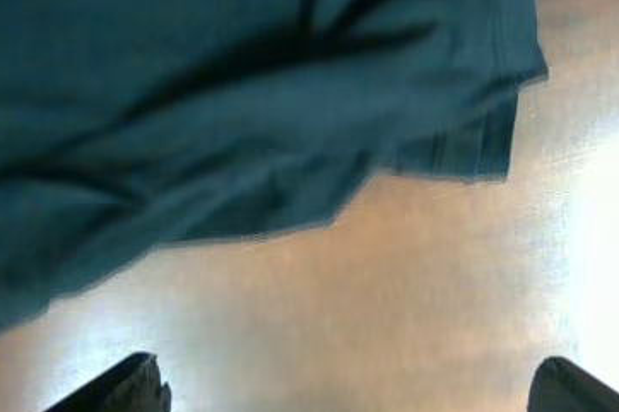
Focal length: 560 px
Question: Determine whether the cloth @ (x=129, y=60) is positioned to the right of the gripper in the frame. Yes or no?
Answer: No.

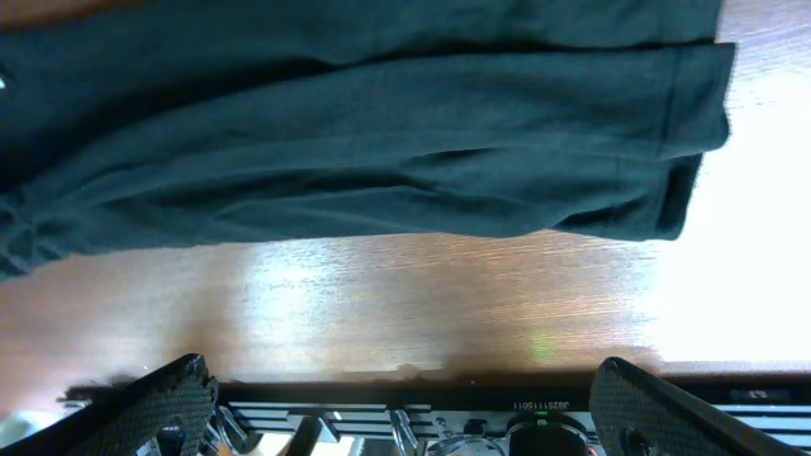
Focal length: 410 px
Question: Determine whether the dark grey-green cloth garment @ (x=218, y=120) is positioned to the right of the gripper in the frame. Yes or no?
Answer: No.

